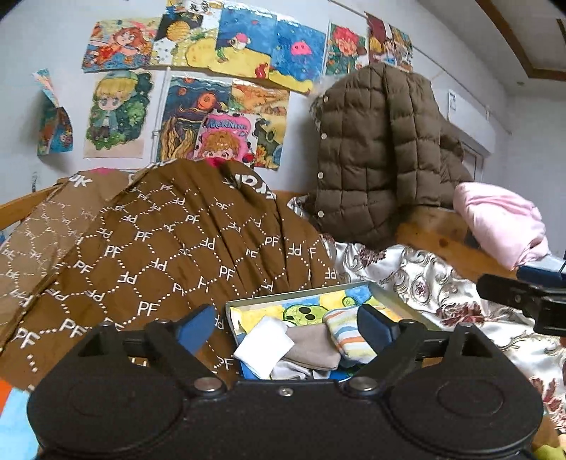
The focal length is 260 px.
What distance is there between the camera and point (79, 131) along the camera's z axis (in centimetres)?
74.9

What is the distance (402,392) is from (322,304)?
535mm

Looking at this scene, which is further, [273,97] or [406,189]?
[273,97]

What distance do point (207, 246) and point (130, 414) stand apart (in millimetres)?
529

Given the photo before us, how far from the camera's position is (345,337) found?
1.260 ft

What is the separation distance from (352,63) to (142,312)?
139.2 centimetres

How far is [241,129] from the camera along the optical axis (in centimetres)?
102.4

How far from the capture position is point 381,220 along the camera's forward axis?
79.6cm

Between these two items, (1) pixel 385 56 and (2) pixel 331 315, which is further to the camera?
(1) pixel 385 56

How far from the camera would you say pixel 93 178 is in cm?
71.7

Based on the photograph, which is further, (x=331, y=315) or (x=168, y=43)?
(x=168, y=43)

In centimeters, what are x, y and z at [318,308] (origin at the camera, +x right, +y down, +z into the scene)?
(7.2, 14.1, 56.2)

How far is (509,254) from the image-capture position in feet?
1.450

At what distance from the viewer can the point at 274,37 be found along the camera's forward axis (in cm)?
92.1

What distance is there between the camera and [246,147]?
1.057 m

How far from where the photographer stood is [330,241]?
80.8cm

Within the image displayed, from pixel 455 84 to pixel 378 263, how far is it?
1.780 m

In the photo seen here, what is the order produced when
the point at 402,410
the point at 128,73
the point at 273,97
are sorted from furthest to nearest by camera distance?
the point at 273,97, the point at 128,73, the point at 402,410

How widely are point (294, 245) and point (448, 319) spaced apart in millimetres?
393

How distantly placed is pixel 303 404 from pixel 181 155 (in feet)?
3.532

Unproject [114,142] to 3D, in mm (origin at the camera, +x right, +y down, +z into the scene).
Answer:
(-679, -400, 832)

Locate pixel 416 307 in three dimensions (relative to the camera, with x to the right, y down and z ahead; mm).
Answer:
(324, 157, 580)

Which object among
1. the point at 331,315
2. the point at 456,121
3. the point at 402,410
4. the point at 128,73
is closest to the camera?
the point at 402,410
